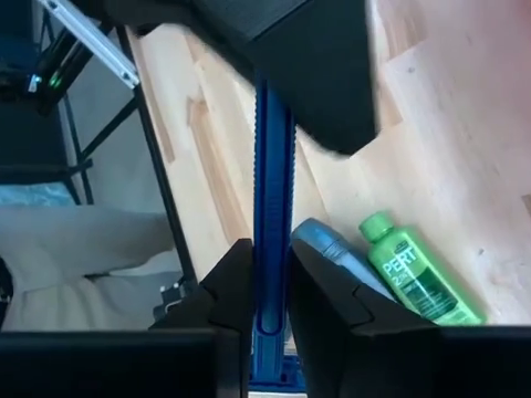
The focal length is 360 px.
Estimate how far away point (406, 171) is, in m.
0.270
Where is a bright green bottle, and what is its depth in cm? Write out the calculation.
Location: (402, 258)
Edges: (396, 293), (437, 260)
Span in pixels = sqrt((437 - 396)^2 + (293 - 260)^2) = 53 px
Real span ≈ 3.6 cm
Distance from the camera = focal length * real span / span in pixels = 360 * 3.6 / 53 = 24.5 cm
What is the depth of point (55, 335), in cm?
3.6
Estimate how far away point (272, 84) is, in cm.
6.4
